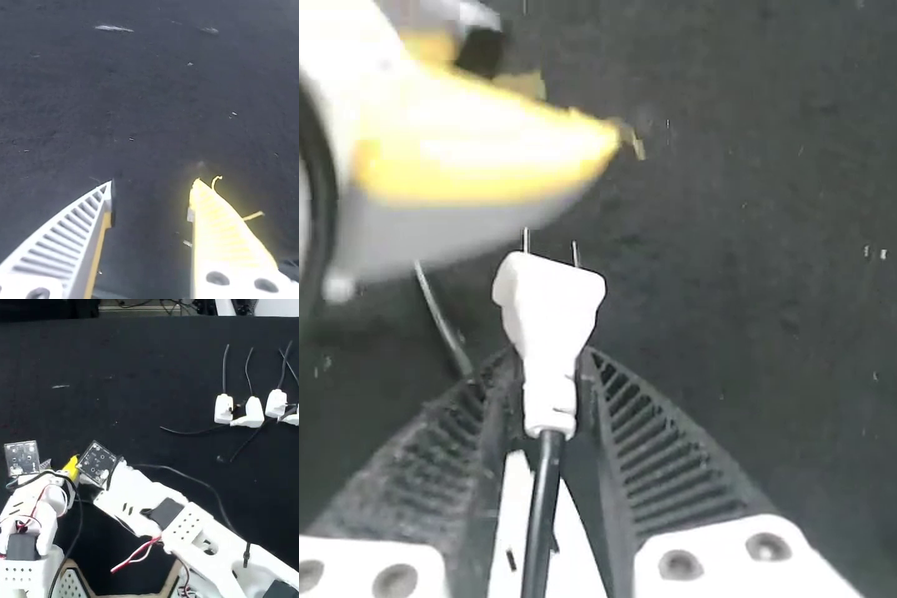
In this image, the depth of pixel (x=404, y=96) is roughly seven centimetres.
In this image, the depth of the plug near (x=547, y=295) is roughly twelve centimetres.
In this image, the depth of pixel (x=373, y=107) is roughly seven centimetres.
